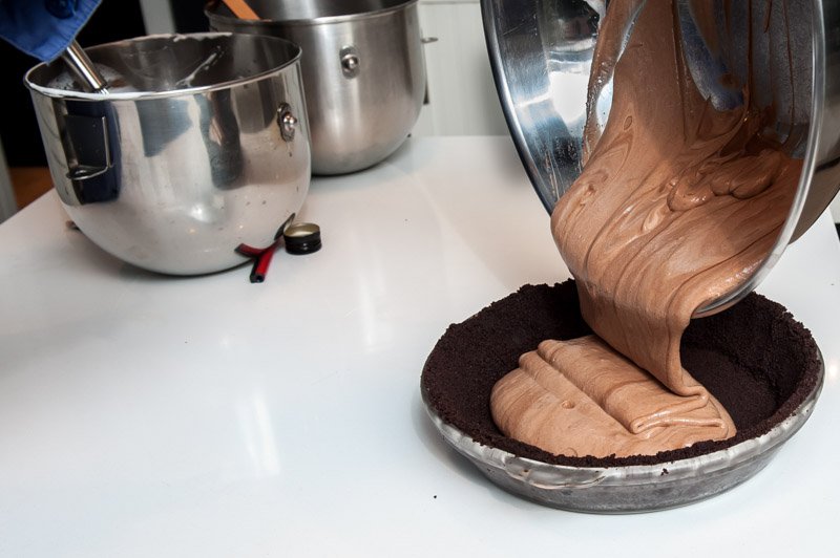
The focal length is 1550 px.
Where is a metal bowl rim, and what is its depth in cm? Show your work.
Location: (168, 92)
Opposite edges: (29, 88), (300, 55)
Size in pixels = √((300 − 29)² + (88 − 55)²) = 273 px
True size ≈ 20.9 cm
Depth = focal length × true size ÷ size in pixels = 1550 × 20.9 ÷ 273 = 118.7 cm
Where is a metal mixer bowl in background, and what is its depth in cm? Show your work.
Location: (179, 147)
Opposite edges: (46, 151), (307, 141)
Size in pixels = √((307 − 46)² + (151 − 141)²) = 261 px
True size ≈ 20.3 cm
Depth = focal length × true size ÷ size in pixels = 1550 × 20.3 ÷ 261 = 120.6 cm
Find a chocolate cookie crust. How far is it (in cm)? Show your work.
Location: (711, 352)
Opposite edges: (424, 368), (818, 365)
Size in pixels = √((818 − 424)² + (368 − 365)²) = 394 px
True size ≈ 26.1 cm
Depth = focal length × true size ÷ size in pixels = 1550 × 26.1 ÷ 394 = 102.7 cm
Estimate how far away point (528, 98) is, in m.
1.147
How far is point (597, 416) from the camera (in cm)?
96.0
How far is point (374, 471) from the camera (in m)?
0.979
